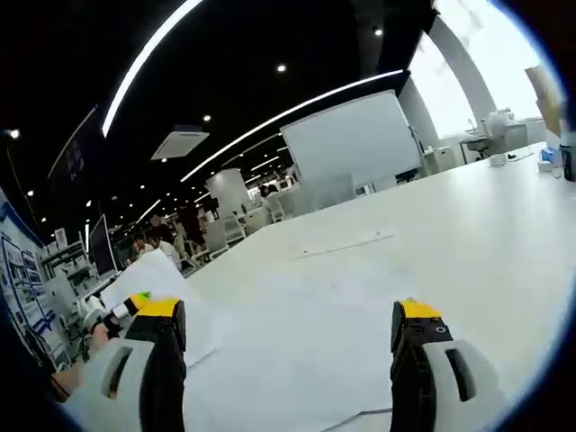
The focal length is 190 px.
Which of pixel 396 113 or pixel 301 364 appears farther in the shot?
pixel 396 113

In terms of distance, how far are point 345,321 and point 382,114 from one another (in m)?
1.381

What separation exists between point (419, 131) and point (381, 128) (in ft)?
13.871

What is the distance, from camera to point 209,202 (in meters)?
4.937

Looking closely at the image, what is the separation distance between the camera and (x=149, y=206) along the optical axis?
475.4 cm

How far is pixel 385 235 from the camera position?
1.325 feet

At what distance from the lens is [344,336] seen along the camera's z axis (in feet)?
0.604

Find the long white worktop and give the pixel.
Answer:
[467,242]

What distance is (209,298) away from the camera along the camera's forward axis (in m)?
0.426

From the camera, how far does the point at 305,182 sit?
134.7 centimetres

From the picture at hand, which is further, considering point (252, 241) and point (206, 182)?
point (206, 182)

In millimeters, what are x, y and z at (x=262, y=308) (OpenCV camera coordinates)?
(-48, 163, 314)

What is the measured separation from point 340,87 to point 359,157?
324.1cm

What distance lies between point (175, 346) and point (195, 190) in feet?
18.554

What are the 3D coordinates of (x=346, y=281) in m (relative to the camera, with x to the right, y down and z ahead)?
(0.098, 0.107, 0.301)

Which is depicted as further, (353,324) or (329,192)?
(329,192)

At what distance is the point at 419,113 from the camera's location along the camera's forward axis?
3.314 meters

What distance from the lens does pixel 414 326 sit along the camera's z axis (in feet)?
0.223
